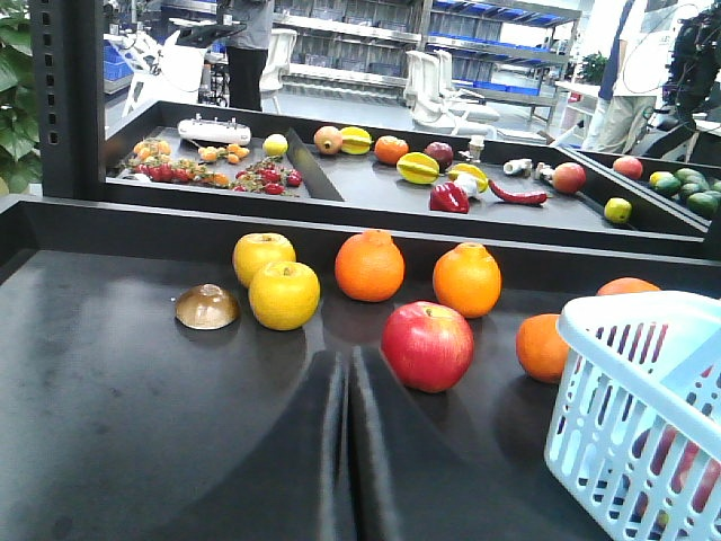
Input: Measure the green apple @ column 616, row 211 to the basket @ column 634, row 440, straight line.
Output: 103.3 cm.
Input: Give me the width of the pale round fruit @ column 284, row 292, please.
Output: 8.6 cm.
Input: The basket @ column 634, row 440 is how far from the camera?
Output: 42.5 cm.
